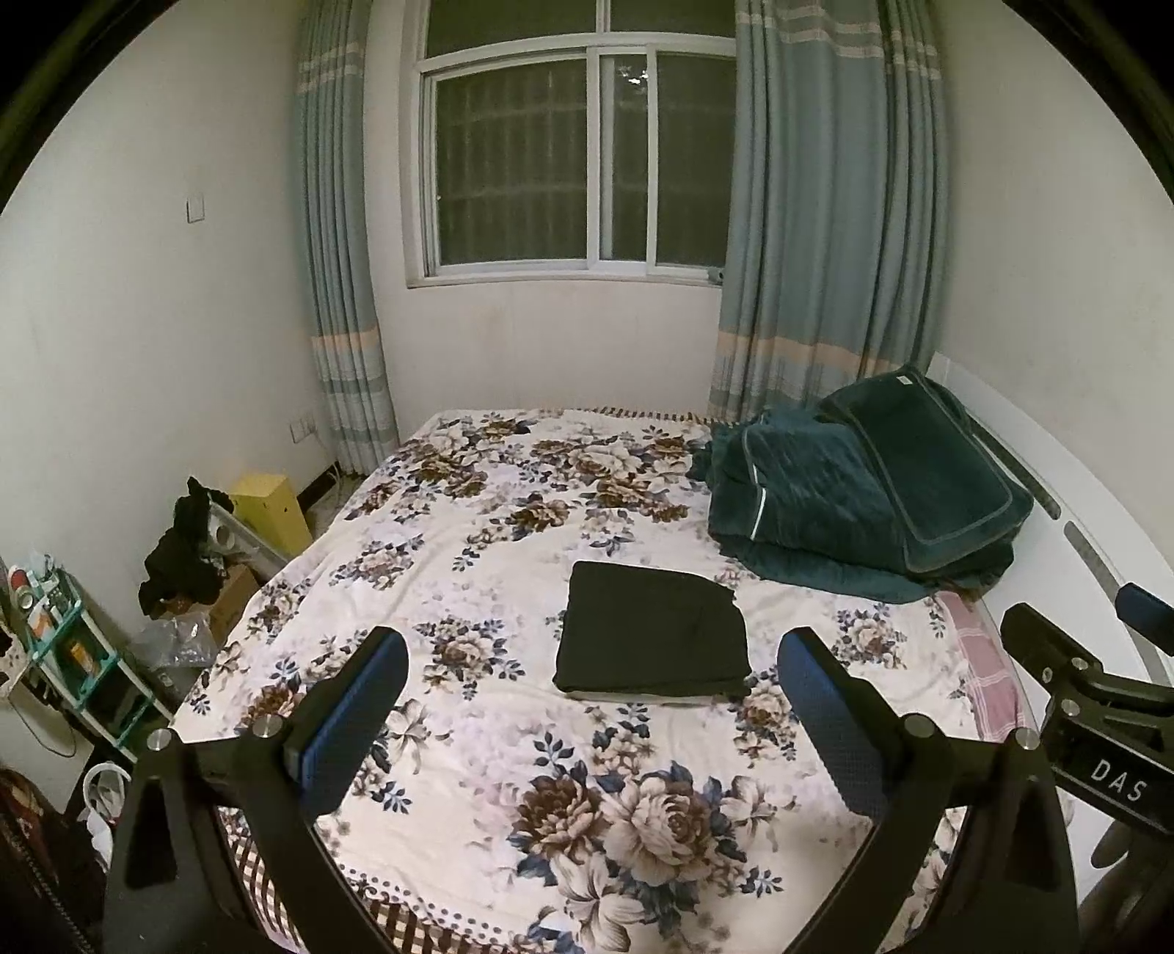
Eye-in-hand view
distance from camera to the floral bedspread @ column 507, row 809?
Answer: 572 mm
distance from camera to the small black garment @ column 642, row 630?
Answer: 759 mm
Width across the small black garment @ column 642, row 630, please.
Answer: 322 mm
